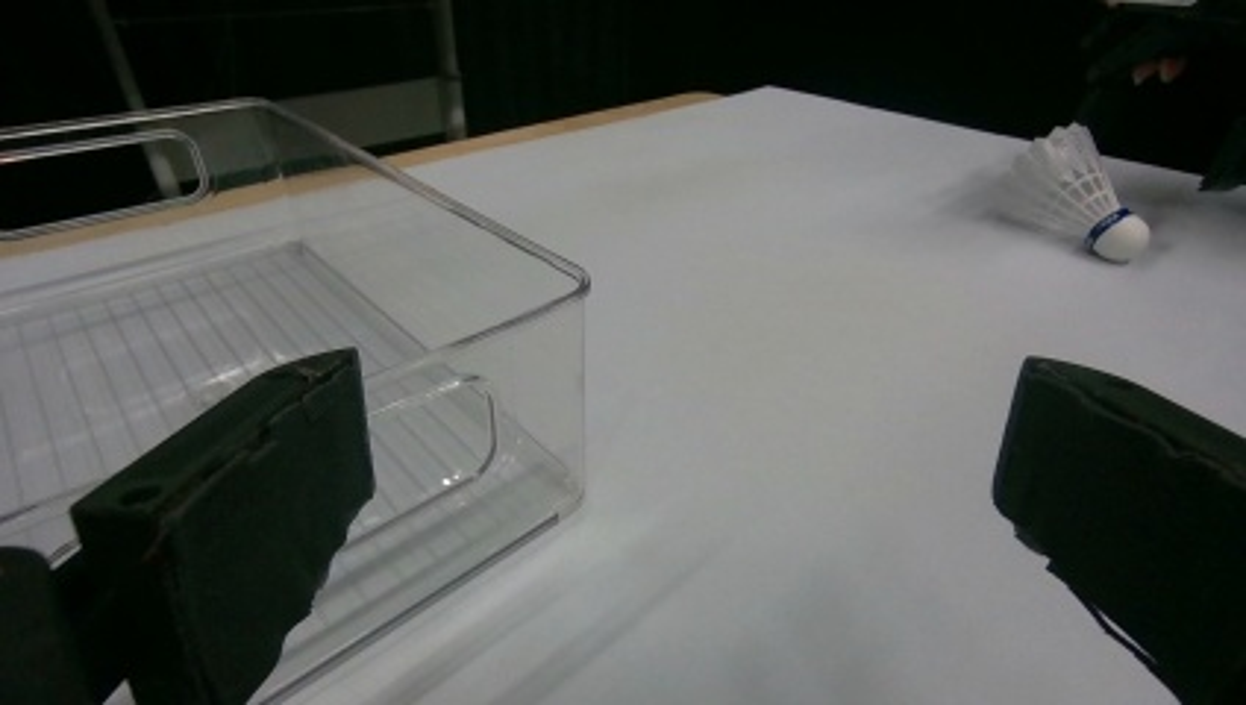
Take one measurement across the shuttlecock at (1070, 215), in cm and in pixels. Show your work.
Real size ≈ 7.5 cm
Endpoints: (1028, 147), (1096, 257)
Apparent size = √((1096 - 1028)² + (257 - 147)²) = 129 px
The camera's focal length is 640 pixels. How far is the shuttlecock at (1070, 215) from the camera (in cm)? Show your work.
Depth = focal length · real size / apparent size = 640 · 7.5 / 129 = 37.2 cm
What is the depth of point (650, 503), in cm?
20.4
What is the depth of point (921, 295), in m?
0.33
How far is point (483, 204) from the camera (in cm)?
40.7
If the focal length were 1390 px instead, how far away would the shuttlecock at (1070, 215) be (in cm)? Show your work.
Depth = focal length · real size / apparent size = 1390 · 7.5 / 129 = 80.8 cm
